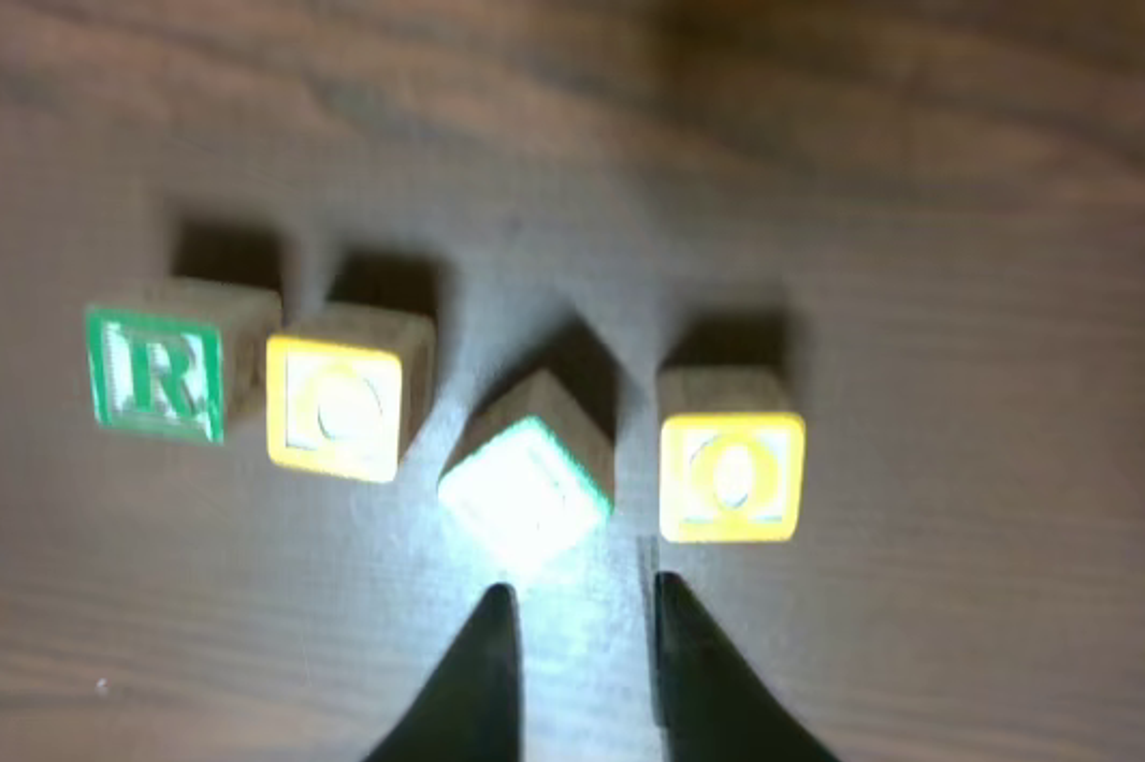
| grip width for the yellow block at x=334, y=383 | 2.9cm |
| the yellow block at x=334, y=383 distance to camera | 14.9cm |
